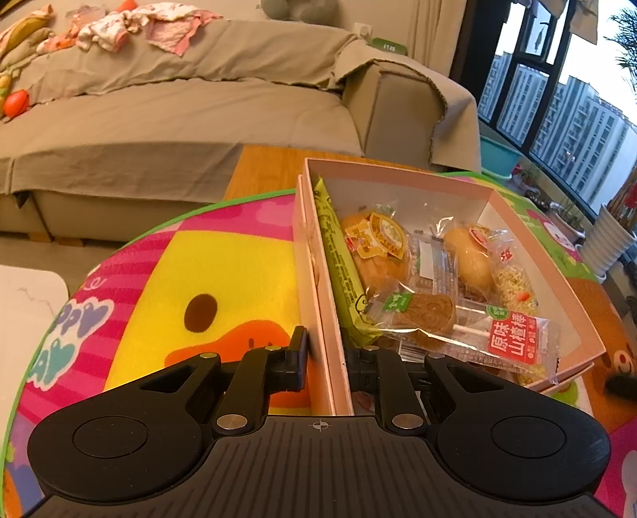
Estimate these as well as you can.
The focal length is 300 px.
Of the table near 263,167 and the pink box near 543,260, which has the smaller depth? The pink box.
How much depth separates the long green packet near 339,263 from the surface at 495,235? 2.9 cm.
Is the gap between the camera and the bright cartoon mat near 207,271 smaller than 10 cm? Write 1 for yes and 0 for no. 0
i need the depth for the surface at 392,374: 8.1 cm.
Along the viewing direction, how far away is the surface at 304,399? 14.8 cm.
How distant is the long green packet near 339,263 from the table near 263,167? 22.3 cm.
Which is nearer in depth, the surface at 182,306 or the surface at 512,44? The surface at 182,306.
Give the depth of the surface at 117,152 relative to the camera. 58.5 cm.
